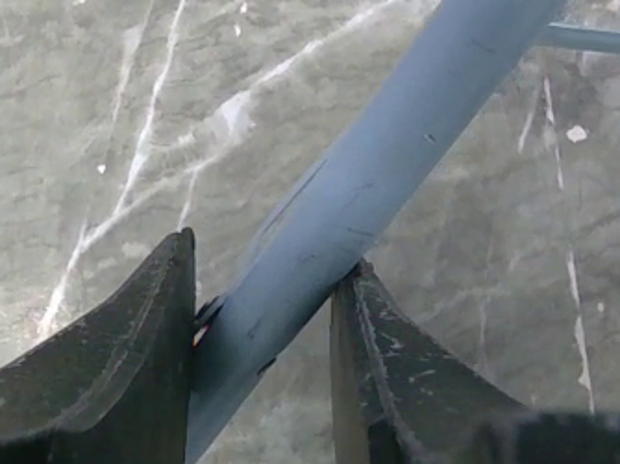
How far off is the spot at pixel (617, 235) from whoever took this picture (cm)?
27.6
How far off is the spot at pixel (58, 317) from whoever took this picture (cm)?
24.8
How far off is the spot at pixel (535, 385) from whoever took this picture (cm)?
26.2
